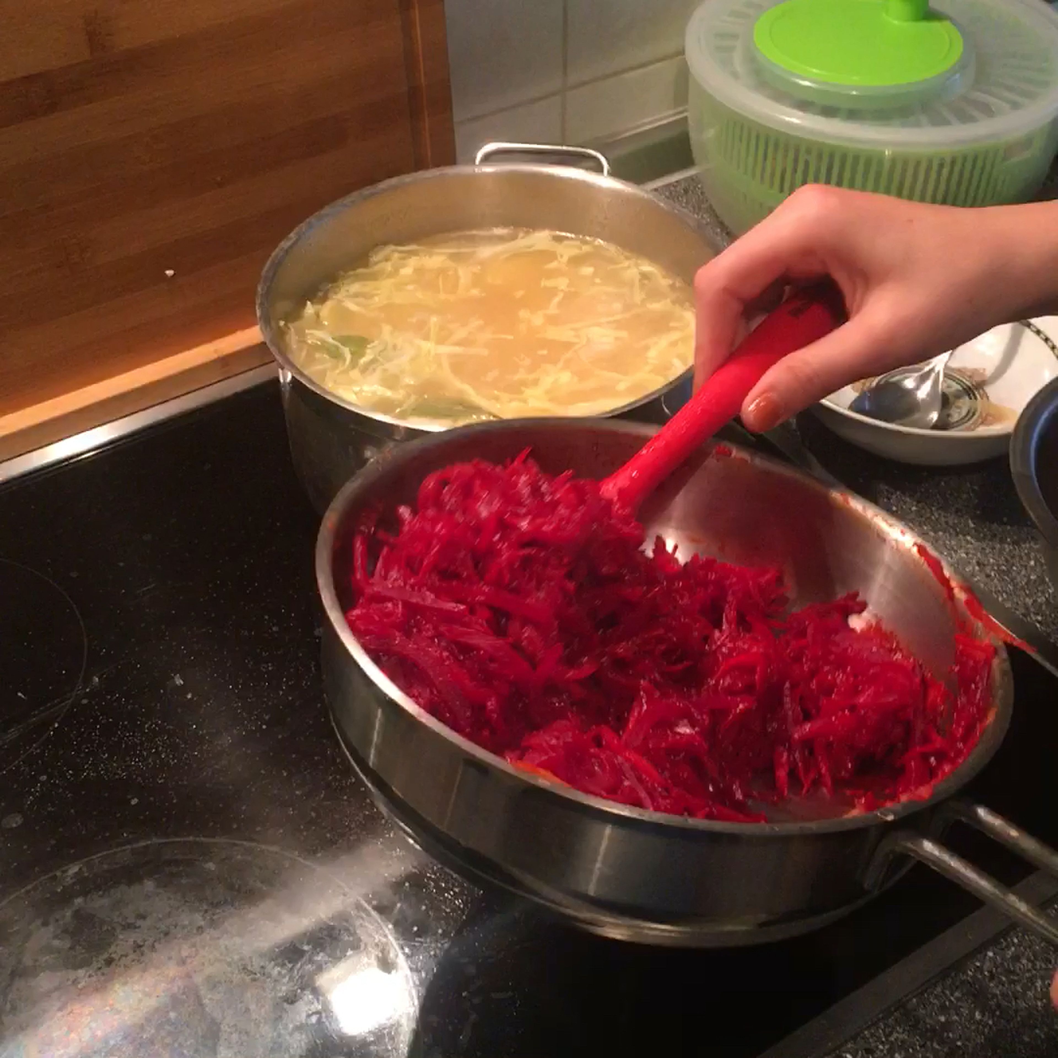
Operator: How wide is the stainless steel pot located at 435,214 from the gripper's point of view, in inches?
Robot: 7.8in
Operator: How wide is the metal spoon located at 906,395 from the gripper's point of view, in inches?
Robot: 1.3in
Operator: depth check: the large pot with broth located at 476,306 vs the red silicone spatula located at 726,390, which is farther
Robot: the large pot with broth
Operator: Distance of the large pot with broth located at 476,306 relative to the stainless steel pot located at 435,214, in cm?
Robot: 5.5cm
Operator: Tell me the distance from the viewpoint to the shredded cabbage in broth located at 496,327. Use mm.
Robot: 881mm
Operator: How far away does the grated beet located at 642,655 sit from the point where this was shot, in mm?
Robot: 697mm
